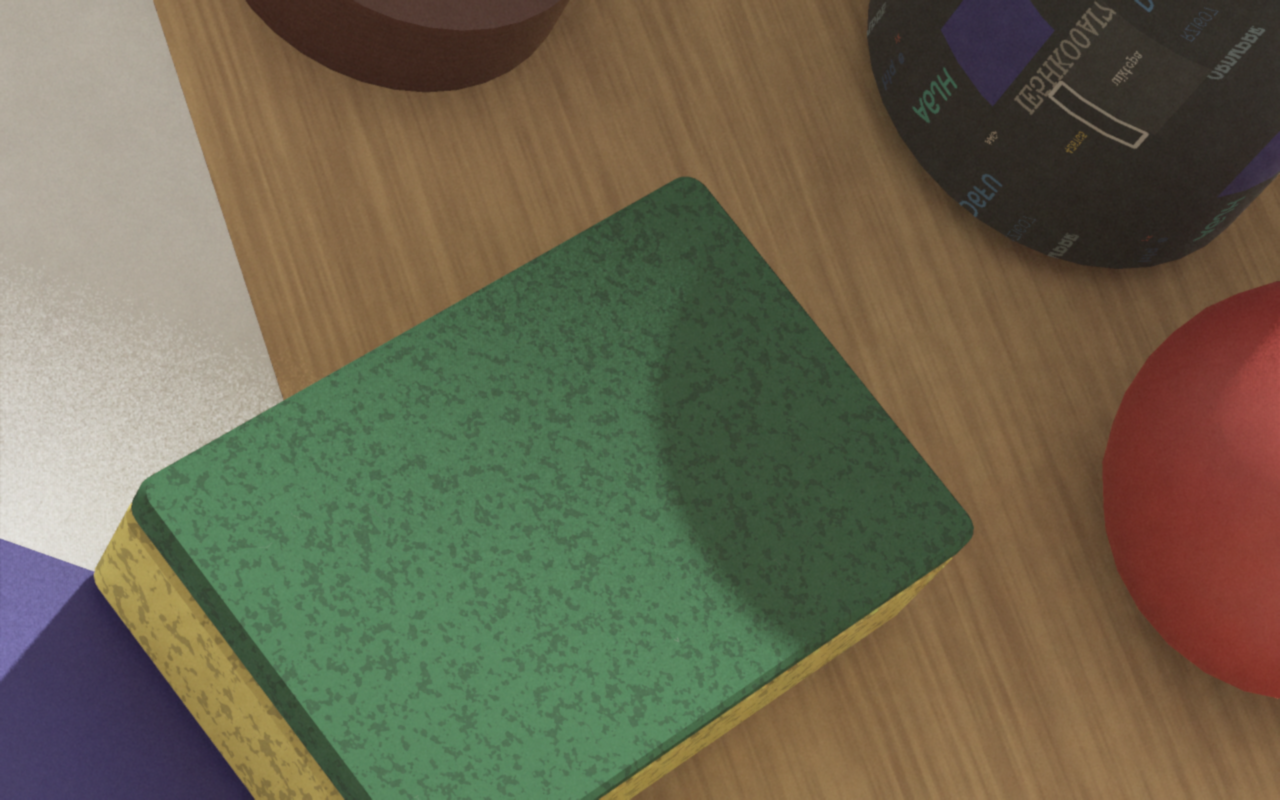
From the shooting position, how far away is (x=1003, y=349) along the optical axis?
0.631 meters

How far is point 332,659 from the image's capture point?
52.2cm

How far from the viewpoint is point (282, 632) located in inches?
20.53

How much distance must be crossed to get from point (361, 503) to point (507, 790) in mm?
48

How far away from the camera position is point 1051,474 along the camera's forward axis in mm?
622

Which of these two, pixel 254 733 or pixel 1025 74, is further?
pixel 1025 74

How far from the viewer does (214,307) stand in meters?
0.579

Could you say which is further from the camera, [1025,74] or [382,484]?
[1025,74]

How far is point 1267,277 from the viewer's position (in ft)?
2.165

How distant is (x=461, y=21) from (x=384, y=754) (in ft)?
0.450

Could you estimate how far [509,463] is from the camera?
54.8 cm

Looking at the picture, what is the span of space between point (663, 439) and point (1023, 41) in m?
0.097

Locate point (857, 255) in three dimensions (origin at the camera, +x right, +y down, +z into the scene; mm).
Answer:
(37, -25, 629)

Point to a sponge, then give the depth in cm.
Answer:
(536, 531), 54.4 cm

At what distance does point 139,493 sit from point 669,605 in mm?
81

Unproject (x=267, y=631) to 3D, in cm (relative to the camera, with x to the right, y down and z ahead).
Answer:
(-5.3, 3.3, 52.1)

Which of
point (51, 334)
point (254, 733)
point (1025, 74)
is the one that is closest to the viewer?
point (254, 733)

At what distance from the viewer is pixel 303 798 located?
527 mm
